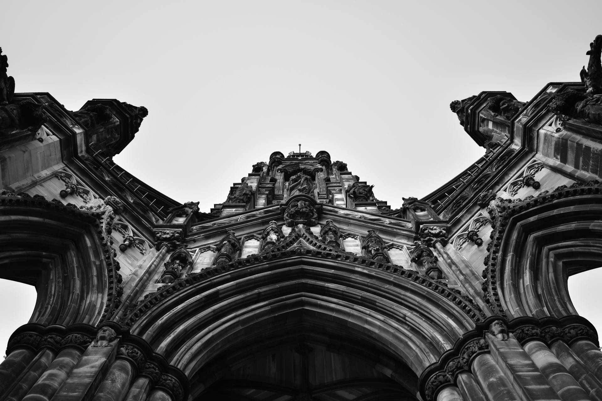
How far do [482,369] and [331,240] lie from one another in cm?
579

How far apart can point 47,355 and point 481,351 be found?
6.14 meters

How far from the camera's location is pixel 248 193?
23.6 metres

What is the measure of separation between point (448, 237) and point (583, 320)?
493cm

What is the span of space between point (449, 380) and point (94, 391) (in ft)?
16.1

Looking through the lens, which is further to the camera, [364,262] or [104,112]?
[104,112]

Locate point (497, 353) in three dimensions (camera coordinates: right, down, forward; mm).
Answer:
(2714, 2116, 8617)

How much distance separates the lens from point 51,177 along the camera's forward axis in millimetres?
13852

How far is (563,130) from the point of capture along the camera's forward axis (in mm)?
13750

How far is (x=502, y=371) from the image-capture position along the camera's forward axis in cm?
839

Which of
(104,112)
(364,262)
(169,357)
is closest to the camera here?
(169,357)

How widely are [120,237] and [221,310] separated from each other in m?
3.63

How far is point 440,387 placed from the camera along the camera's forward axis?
9016mm

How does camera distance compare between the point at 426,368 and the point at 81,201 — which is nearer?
the point at 426,368

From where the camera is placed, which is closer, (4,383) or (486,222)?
(4,383)

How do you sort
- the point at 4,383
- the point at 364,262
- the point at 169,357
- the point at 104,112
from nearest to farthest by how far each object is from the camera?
1. the point at 4,383
2. the point at 169,357
3. the point at 364,262
4. the point at 104,112

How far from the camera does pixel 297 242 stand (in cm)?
1359

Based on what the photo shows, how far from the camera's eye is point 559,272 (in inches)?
442

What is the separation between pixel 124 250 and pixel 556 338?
8.46 meters

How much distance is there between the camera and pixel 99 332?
30.5ft

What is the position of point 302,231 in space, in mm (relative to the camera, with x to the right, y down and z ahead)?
(33, 721, 14422)

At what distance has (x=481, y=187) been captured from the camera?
14914mm

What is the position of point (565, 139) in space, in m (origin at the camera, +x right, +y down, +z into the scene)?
(5.67, -1.30, 13.39)
